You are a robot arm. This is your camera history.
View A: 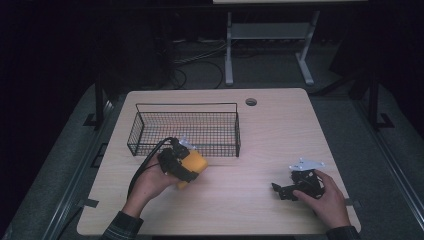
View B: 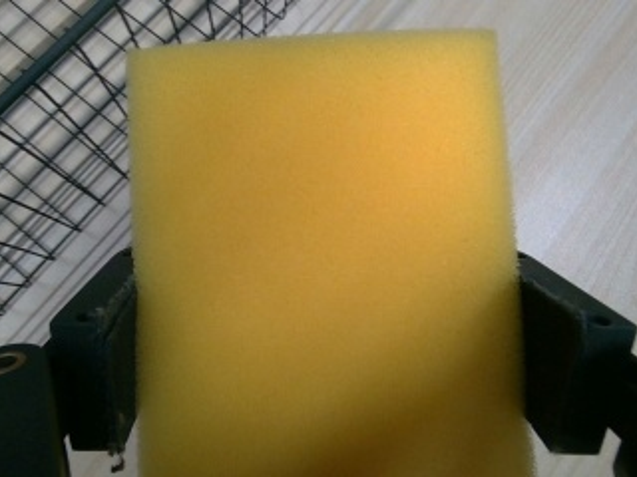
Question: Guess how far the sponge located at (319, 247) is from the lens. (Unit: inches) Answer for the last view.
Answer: 2.8

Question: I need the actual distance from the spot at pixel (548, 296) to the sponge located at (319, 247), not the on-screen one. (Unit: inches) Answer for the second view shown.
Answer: 1.5

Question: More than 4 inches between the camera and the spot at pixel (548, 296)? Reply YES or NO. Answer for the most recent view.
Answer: NO

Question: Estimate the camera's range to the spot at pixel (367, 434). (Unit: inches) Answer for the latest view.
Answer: 2.9

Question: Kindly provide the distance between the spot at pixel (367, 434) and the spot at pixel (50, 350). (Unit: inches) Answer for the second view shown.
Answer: 2.1

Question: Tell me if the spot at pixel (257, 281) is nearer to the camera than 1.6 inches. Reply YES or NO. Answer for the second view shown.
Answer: NO

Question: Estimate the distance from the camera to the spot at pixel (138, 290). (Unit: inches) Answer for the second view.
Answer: 2.9

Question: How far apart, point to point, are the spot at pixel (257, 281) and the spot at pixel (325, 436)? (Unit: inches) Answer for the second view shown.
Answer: 1.1

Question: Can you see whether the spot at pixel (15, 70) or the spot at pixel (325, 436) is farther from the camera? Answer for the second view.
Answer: spot at pixel (15, 70)

